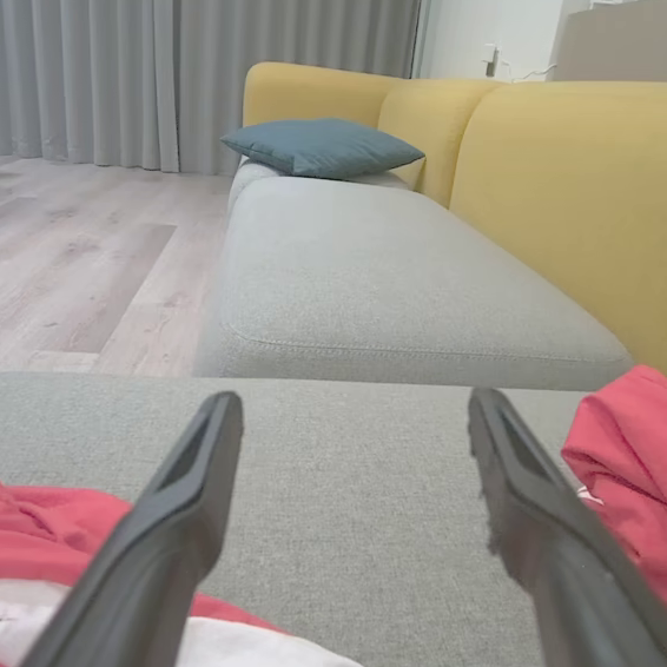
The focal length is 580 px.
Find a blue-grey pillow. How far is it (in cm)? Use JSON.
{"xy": [328, 147], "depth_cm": 167.1}
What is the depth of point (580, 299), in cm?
95.2
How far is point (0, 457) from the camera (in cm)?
34.7
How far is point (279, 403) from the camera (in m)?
0.45
